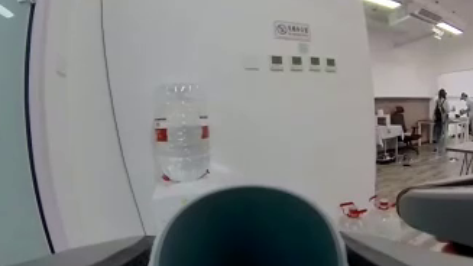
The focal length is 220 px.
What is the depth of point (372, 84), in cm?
152.7
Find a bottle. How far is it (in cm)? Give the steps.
Location: (181, 125)
Edge pixels: (182, 84), (182, 181)
Size in pixels = 181 - 84 = 97 px
True size ≈ 43.2 cm
Distance from the camera = focal length · true size / size in pixels = 220 · 43.2 / 97 = 98.0 cm
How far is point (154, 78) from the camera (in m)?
1.088
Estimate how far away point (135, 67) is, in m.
1.056
